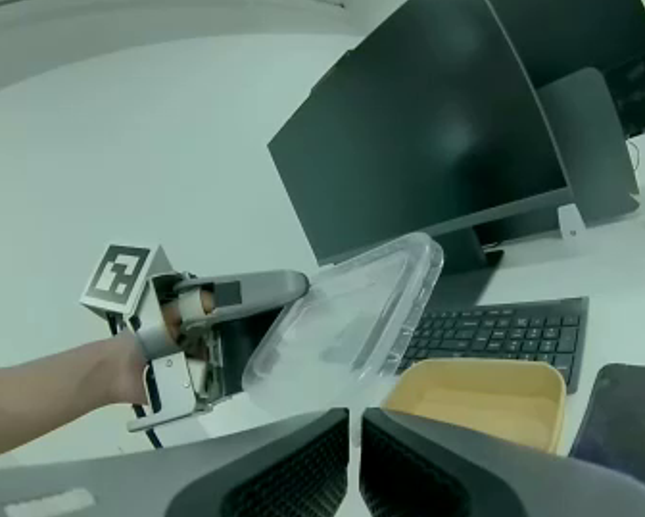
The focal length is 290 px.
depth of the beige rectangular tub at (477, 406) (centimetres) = 23.6
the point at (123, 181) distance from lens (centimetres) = 140.6
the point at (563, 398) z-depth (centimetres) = 14.7
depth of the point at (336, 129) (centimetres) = 48.0
